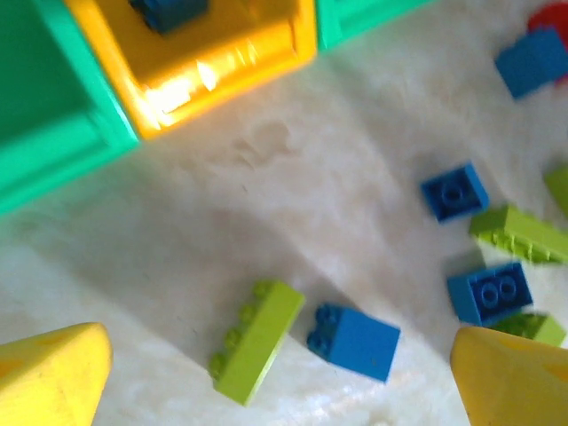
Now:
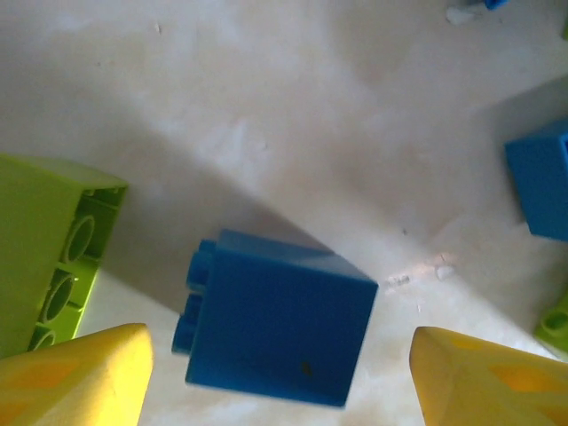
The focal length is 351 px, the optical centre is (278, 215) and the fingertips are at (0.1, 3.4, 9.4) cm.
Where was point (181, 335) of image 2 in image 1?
[315, 341]
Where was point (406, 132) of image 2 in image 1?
[404, 268]
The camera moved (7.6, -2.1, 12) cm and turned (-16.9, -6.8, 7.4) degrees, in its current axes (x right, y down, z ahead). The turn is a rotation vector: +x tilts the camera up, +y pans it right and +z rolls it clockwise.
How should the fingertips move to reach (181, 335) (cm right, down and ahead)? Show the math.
Same point in image 1: (315, 341)
Lens distortion: small
Corrected for the turn = (315, 341) rotated by (16.9, 6.8, -7.4) degrees = (364, 226)
Shift in x = 364 − 181 = 183 px
Pixels from centre = 364 − 278 = 86 px
Depth = (focal length × move right − pixels from centre × move ahead) / shift = (351 × 7.6 − 86 × 12) / 183 = (2667.6 − 1032) / 183 = 1635.6 / 183 = 8.9 cm
Right of the camera = (x − centre x) × depth / focal length = (181 − 278) × 8.9 / 351 = -2.5 cm
Down from the camera = (y − centre y) × depth / focal length = (335 − 215) × 8.9 / 351 = 3.0 cm
From the fingertips = (right, down, depth) − fingertips = (-2.5, 3.0, 8.9) − (0.1, 3.4, 9.4) = (-2.6, -0.4, -0.5) cm
Would closing now pinch that exact spot? maybe
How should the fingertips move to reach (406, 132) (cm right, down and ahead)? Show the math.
Same point in image 1: (404, 268)
Lens distortion: small
Corrected for the turn = (404, 268) rotated by (16.9, 6.8, -7.4) degrees = (454, 143)
Shift in x = 454 − 406 = 48 px
Pixels from centre = 454 − 278 = 176 px
Depth = (focal length × move right − pixels from centre × move ahead) / shift = (351 × 7.6 − 176 × 12) / 48 = (2667.6 − 2112) / 48 = 555.6 / 48 = 11.6 cm
Right of the camera = (x − centre x) × depth / focal length = (406 − 278) × 11.6 / 351 = 4.2 cm
Down from the camera = (y − centre y) × depth / focal length = (132 − 215) × 11.6 / 351 = -2.7 cm
From the fingertips = (right, down, depth) − fingertips = (4.2, -2.7, 11.6) − (0.1, 3.4, 9.4) = (4.1, -6.1, 2.2) cm
Would closing now pinch that exact spot? no
